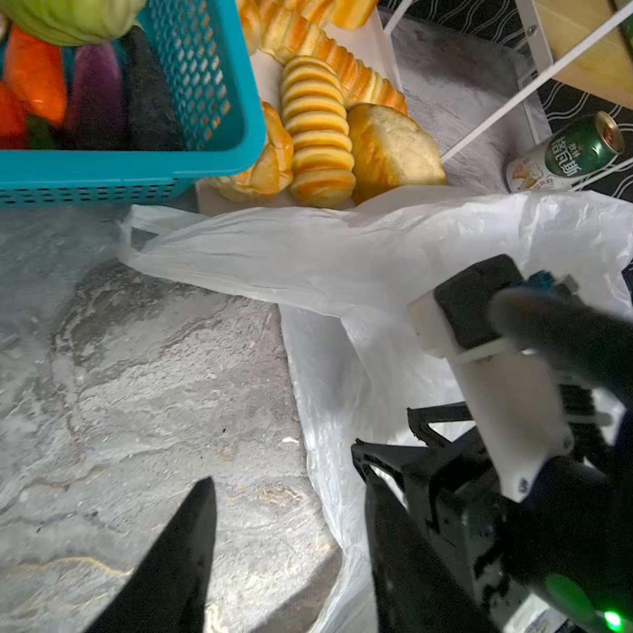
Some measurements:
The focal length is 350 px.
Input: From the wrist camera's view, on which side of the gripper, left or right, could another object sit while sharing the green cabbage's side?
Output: left
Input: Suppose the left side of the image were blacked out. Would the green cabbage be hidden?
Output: yes
